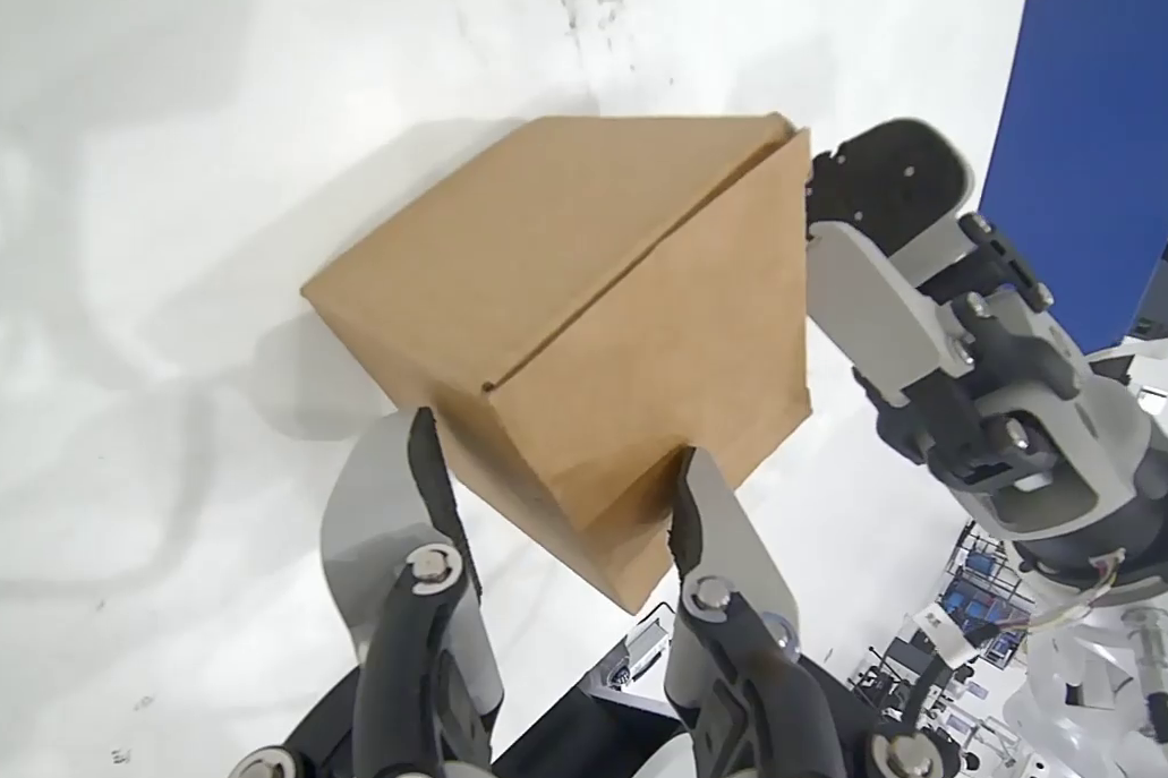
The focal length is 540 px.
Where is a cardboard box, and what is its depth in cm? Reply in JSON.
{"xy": [590, 302], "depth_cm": 8.5}
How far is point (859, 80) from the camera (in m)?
0.247
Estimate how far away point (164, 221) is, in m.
0.102
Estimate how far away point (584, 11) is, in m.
0.143
